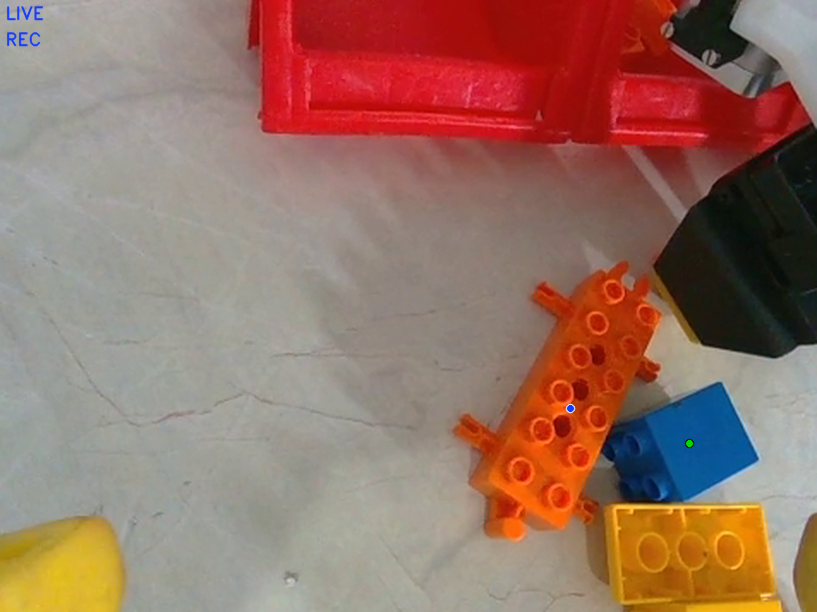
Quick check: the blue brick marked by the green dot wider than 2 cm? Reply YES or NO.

YES

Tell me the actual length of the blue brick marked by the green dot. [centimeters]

4.9 cm

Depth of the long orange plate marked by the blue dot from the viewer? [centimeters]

24.1 cm

